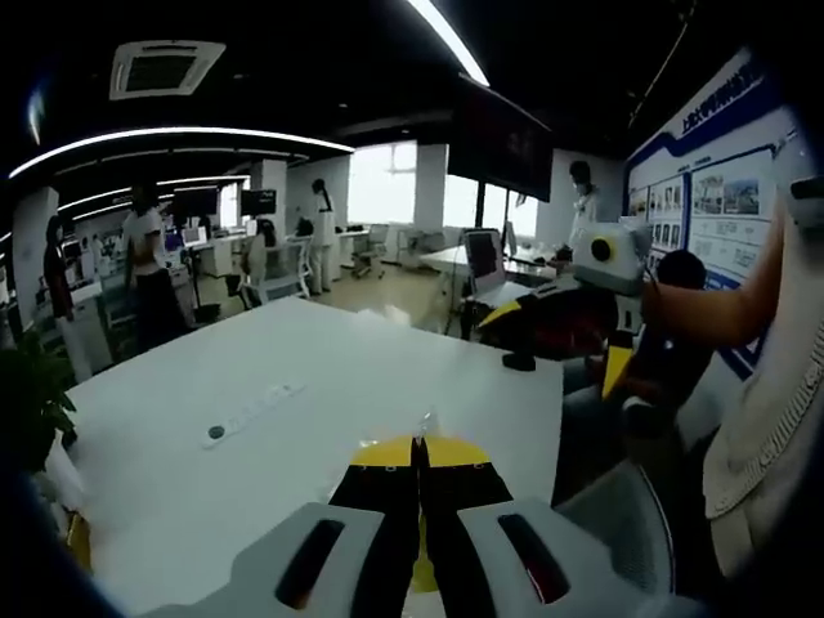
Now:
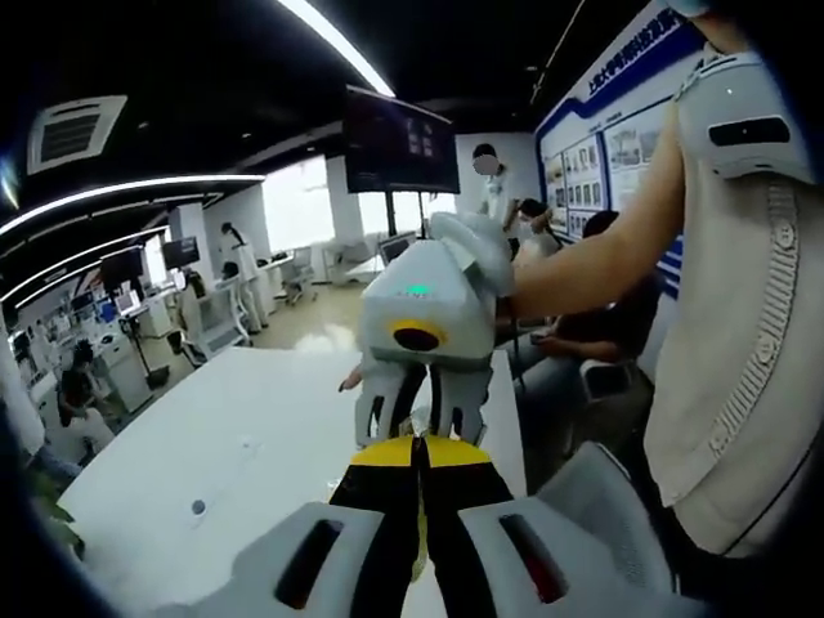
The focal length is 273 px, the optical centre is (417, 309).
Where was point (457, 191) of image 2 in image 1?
[547, 200]
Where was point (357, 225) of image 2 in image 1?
[437, 216]
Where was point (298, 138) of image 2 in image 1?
[394, 119]
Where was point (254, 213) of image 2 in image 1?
[338, 182]
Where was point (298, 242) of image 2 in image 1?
[375, 219]
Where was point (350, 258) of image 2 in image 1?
[425, 245]
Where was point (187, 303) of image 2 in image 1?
[254, 249]
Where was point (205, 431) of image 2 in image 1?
[247, 366]
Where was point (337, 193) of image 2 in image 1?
[425, 180]
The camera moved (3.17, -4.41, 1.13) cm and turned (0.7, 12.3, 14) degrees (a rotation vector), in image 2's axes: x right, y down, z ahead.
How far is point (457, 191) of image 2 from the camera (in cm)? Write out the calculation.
Same point in image 1: (547, 200)
Lens distortion: too large to triangulate
Estimated depth ≈ 112.4 cm
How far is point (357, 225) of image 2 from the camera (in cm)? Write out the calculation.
Same point in image 1: (437, 216)
Lens distortion: small
With the camera's turn undone = (437, 216) rotated by (-0.7, -12.3, -14) degrees = (356, 223)
Disparity in y = 223 - 225 = -2 px, too small to triangulate
Estimated depth ≈ 481.6 cm
